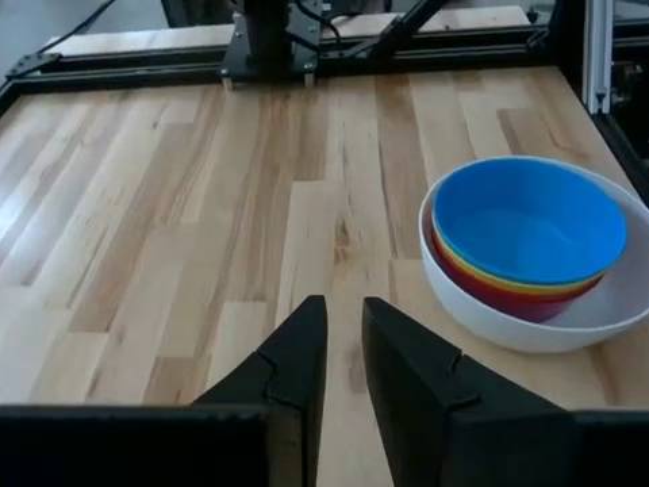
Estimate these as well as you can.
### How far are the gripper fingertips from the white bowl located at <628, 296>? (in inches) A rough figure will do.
Approximately 11 inches.

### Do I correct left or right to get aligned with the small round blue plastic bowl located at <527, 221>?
The small round blue plastic bowl located at <527, 221>? right.

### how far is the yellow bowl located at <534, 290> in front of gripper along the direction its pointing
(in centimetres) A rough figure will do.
14 centimetres forward.

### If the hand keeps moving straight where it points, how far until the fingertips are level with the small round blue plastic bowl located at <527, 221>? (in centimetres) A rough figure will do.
Approx. 24 centimetres.

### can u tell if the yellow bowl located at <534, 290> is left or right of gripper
Right, I think.

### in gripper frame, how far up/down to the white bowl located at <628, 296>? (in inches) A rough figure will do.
The gripper's vertical error to the white bowl located at <628, 296>, expressed in its own frame, is 3 inches down.

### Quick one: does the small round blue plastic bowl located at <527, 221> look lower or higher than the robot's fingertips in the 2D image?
In the 2D image, the small round blue plastic bowl located at <527, 221> appears higher than the robot's fingertips.

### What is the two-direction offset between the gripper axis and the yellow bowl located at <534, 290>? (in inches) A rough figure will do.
The sideways and vertical offset from the gripper's axis to the yellow bowl located at <534, 290> is 5 inches right and 2 inches down.

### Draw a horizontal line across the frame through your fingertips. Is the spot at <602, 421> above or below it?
The spot at <602, 421> appears below the fingertips in the frame.

